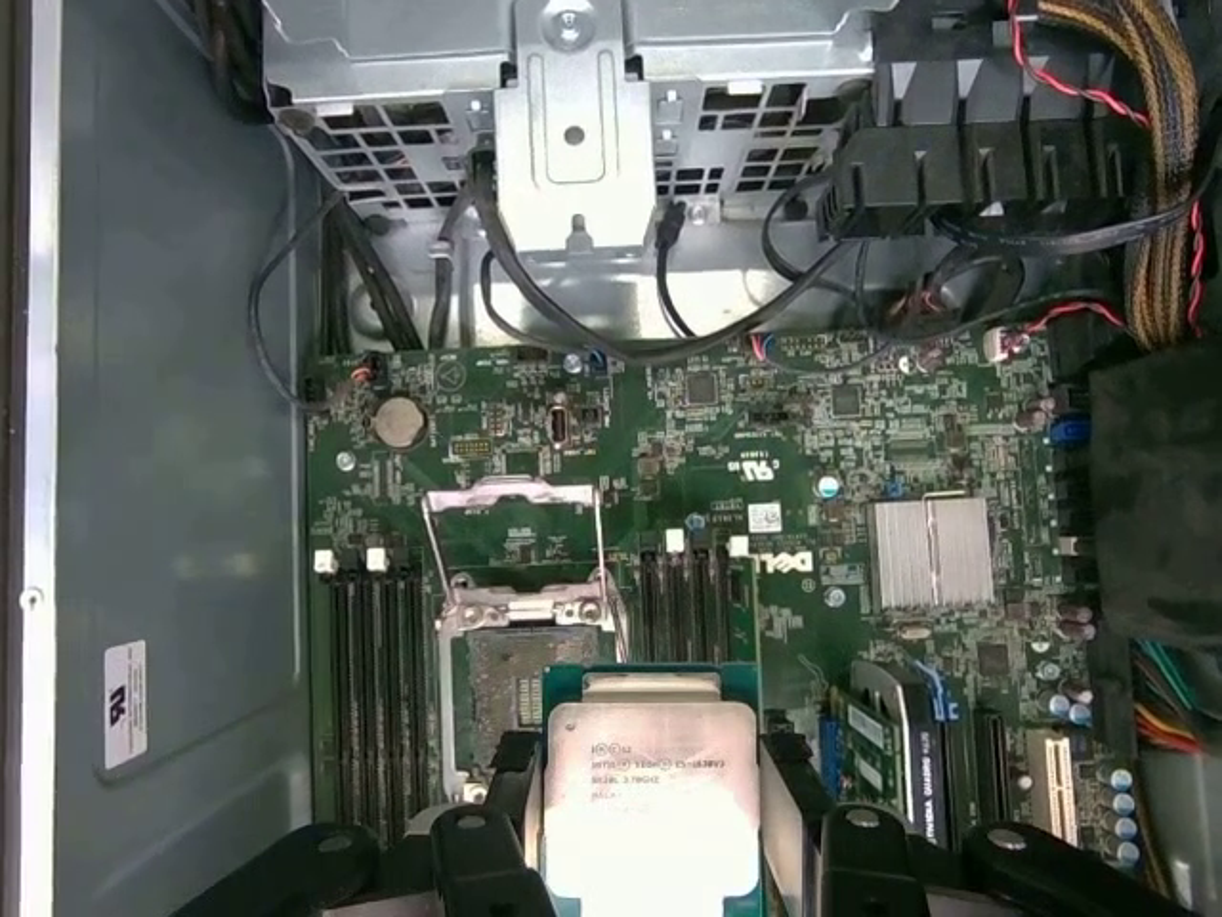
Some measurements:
The silver heatsink at [930, 549] has a width of 4 centimeters.
Relative to the camera, the silver heatsink at [930, 549] sits at a depth of 29 centimeters.
